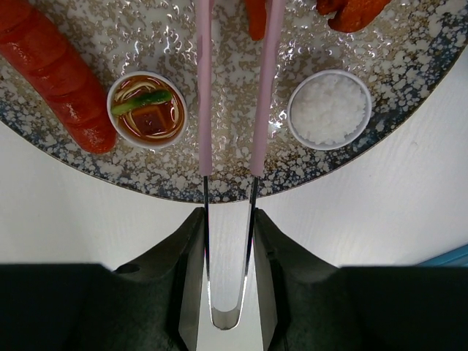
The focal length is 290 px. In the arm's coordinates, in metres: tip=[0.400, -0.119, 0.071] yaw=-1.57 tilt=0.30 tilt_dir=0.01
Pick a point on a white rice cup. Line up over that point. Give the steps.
White rice cup: pixel (349, 138)
Spot straight below the gripper: (232, 168)
Offset right in the image ~ 0.063 m
Offset up in the image ~ 0.033 m
Image right, in the arm's axes = (cos(yaw), sin(yaw)) = (cos(-1.57), sin(-1.57)) = (0.001, -1.000)
Image up, in the arm's axes = (-sin(yaw), cos(yaw)) = (1.000, 0.001)
Move = offset right * image right + offset up * image up = 0.063 * (0.001, -1.000) + 0.033 * (1.000, 0.001) = (0.033, -0.063) m
New position = tip + move = (0.400, -0.119) + (0.033, -0.063) = (0.433, -0.182) m
Distance to move = sqrt(0.033**2 + (-0.063)**2) = 0.071 m
Lined up before the move (within 0.02 m)? 0.071 >= 0.02, so no
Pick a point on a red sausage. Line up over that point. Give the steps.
Red sausage: pixel (33, 45)
Spot straight below the gripper: (232, 168)
Offset right in the image ~ -0.093 m
Offset up in the image ~ 0.076 m
Image right, in the arm's axes = (cos(yaw), sin(yaw)) = (cos(-1.57), sin(-1.57)) = (0.001, -1.000)
Image up, in the arm's axes = (-sin(yaw), cos(yaw)) = (1.000, 0.001)
Move = offset right * image right + offset up * image up = -0.093 * (0.001, -1.000) + 0.076 * (1.000, 0.001) = (0.076, 0.093) m
New position = tip + move = (0.400, -0.119) + (0.076, 0.093) = (0.476, -0.026) m
Distance to move = sqrt(0.076**2 + 0.093**2) = 0.120 m
Lined up before the move (within 0.02 m)? 0.120 >= 0.02, so no
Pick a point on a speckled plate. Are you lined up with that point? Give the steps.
Speckled plate: pixel (402, 55)
Spot straight below the gripper: (232, 168)
Offset right in the image ~ 0.089 m
Offset up in the image ~ 0.073 m
Image right, in the arm's axes = (cos(yaw), sin(yaw)) = (cos(-1.57), sin(-1.57)) = (0.001, -1.000)
Image up, in the arm's axes = (-sin(yaw), cos(yaw)) = (1.000, 0.001)
Move = offset right * image right + offset up * image up = 0.089 * (0.001, -1.000) + 0.073 * (1.000, 0.001) = (0.073, -0.089) m
New position = tip + move = (0.400, -0.119) + (0.073, -0.089) = (0.473, -0.208) m
Distance to move = sqrt(0.073**2 + (-0.089)**2) = 0.115 m
Lined up (within 0.02 m)? 0.115 >= 0.02, so no
